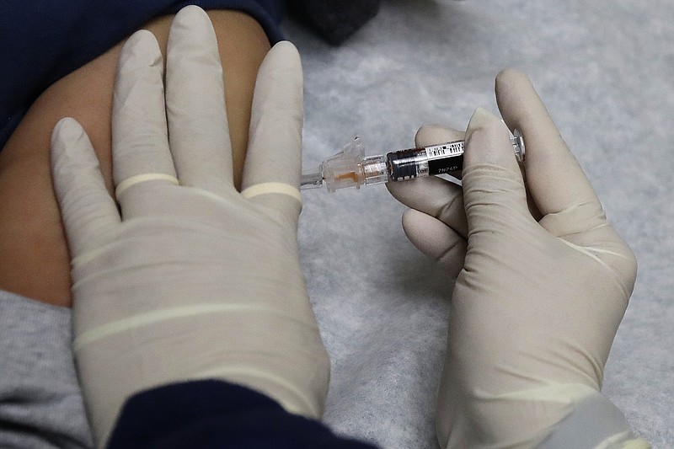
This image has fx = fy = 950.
[request] What would you say the width of the white latex glove at (x=190, y=232) is?
[reply] 3.6 inches
[request] How wide is the syringe at (x=392, y=163), for grasping purposes?
[reply] 0.5 inches
